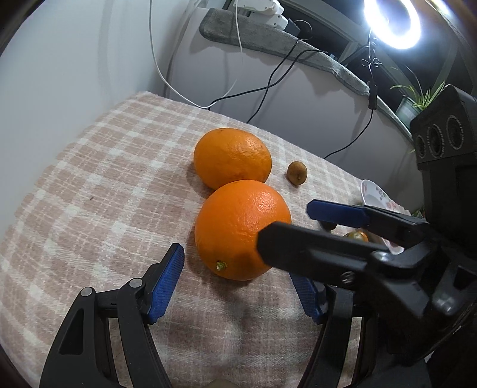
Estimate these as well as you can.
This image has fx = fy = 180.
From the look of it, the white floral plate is 28.2 cm from the camera.
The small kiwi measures 3.0 cm across.
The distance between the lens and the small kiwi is 21.8 cm.
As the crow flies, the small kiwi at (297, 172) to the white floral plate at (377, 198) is 21.6 cm.
